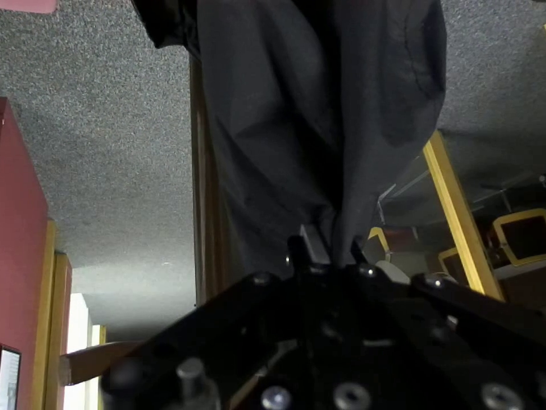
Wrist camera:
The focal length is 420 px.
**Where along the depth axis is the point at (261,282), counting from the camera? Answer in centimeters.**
Somewhere near 11.8 centimeters.

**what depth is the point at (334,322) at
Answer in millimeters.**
The point at (334,322) sits about 97 millimeters away.

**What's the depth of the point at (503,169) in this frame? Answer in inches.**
Roughly 156.3 inches from the viewpoint.

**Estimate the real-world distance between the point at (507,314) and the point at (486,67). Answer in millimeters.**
Roughly 2800 millimeters in a straight line.

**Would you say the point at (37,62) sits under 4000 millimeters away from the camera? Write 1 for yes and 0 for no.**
1

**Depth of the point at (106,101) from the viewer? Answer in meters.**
2.169 meters.

